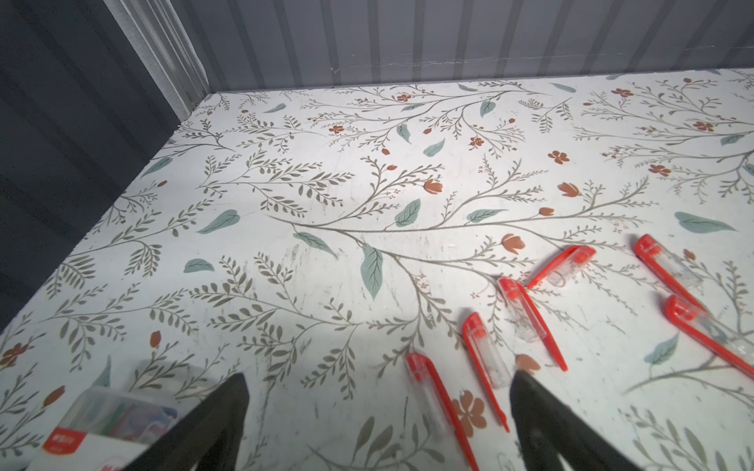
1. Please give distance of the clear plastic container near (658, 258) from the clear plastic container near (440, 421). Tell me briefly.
Roughly 165 mm.
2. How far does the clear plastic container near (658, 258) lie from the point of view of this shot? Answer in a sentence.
Its depth is about 164 mm.
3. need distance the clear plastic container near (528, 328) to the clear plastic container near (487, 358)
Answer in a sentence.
They're about 31 mm apart.
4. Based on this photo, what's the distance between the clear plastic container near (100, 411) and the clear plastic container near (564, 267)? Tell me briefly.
Just about 247 mm.
